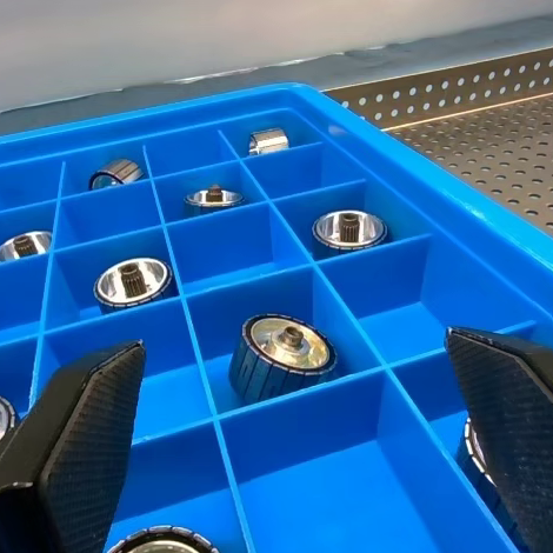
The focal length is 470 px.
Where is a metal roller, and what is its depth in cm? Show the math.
Position in the image: (280, 358)
Edges: (229, 367), (325, 338)
Size in pixels = sqrt((325 - 229)^2 + (367 - 338)^2) = 100 px
Real size ≈ 3.6 cm
Distance = focal length * real size / size in pixels = 470 * 3.6 / 100 = 16.9 cm
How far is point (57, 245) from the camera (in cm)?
21.0
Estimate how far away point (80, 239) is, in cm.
24.9
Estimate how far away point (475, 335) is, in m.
0.094
